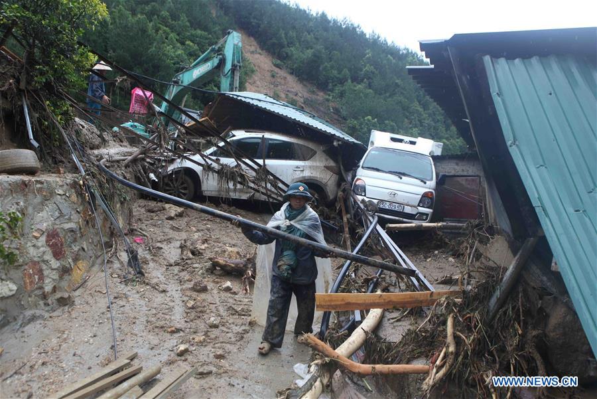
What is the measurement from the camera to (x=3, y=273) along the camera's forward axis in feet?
12.4

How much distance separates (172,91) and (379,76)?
19999 millimetres

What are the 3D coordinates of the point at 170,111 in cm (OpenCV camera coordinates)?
(-353, -242, 1220)

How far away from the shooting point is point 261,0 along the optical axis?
3095 centimetres

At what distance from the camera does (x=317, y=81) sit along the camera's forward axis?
93.7 feet

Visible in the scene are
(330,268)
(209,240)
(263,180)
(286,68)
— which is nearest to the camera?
(330,268)

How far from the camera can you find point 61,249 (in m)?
4.46

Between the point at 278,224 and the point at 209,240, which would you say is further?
the point at 209,240

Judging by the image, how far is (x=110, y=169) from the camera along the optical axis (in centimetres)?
642

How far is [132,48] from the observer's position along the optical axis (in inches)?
623

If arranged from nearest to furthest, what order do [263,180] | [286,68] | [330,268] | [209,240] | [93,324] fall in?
[93,324]
[330,268]
[209,240]
[263,180]
[286,68]

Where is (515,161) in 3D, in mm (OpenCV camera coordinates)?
(1466, -255, 2979)

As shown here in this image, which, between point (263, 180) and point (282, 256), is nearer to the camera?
point (282, 256)

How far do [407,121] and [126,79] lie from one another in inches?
832

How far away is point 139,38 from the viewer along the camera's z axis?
52.5 feet

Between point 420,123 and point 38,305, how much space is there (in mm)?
25920

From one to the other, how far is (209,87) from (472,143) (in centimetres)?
1277

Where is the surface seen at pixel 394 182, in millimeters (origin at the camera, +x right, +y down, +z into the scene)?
(1885, -326, 8680)

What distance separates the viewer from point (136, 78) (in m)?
6.90

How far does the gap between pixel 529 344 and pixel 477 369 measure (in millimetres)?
496

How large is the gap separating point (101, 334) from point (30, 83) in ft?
9.67

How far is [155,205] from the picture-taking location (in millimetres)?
7699

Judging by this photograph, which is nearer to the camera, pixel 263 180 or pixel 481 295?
pixel 481 295
